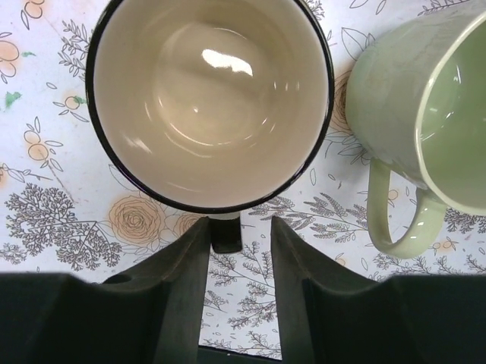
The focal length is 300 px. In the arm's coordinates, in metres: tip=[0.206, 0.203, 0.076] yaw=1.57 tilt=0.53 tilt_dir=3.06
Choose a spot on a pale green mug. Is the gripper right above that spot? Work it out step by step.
Pale green mug: at (395, 98)
Where the gripper would land: (240, 223)
Gap right in the image ≈ 0.066 m
Gap up in the image ≈ 0.061 m
Image right, in the arm's axes = (cos(yaw), sin(yaw)) = (cos(1.57), sin(1.57)) = (0.001, 1.000)
Image up, in the arm's axes = (-sin(yaw), cos(yaw)) = (-1.000, 0.001)
Move = gap right · image right + gap up · image up = 0.066 · (0.001, 1.000) + 0.061 · (-1.000, 0.001) = (-0.061, 0.066) m
Goal = tip + move = (0.206, 0.203) + (-0.061, 0.066) = (0.145, 0.269) m
Length of the move = √((-0.061)² + 0.066²) = 0.090 m
Lined up (within 0.02 m)? 0.090 ≥ 0.02, so no
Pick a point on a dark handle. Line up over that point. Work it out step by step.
Dark handle: at (225, 235)
Where the gripper would land: (240, 223)
Gap right in the image ≈ -0.007 m
Gap up in the image ≈ -0.005 m
Image right, in the arm's axes = (cos(yaw), sin(yaw)) = (cos(1.57), sin(1.57)) = (0.001, 1.000)
Image up, in the arm's axes = (-sin(yaw), cos(yaw)) = (-1.000, 0.001)
Move = gap right · image right + gap up · image up = -0.007 · (0.001, 1.000) + (-0.005) · (-1.000, 0.001) = (0.005, -0.007) m
Goal = tip + move = (0.206, 0.203) + (0.005, -0.007) = (0.211, 0.196) m
Length of the move = √(0.005² + (-0.007)²) = 0.009 m
Lined up to begin with (within 0.02 m)? 0.009 < 0.02, so yes
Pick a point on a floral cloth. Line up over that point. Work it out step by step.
Floral cloth: at (45, 205)
Where the gripper would land: (240, 223)
Gap right in the image ≈ -0.135 m
Gap up in the image ≈ -0.015 m (measured in the arm's xy plane; from this camera angle, the point appears above the landing spot)
Image right, in the arm's axes = (cos(yaw), sin(yaw)) = (cos(1.57), sin(1.57)) = (0.001, 1.000)
Image up, in the arm's axes = (-sin(yaw), cos(yaw)) = (-1.000, 0.001)
Move = gap right · image right + gap up · image up = -0.135 · (0.001, 1.000) + (-0.015) · (-1.000, 0.001) = (0.015, -0.135) m
Goal = tip + move = (0.206, 0.203) + (0.015, -0.135) = (0.221, 0.068) m
Length of the move = √(0.015² + (-0.135)²) = 0.136 m
Lined up to begin with (within 0.02 m)? 0.136 ≥ 0.02, so no
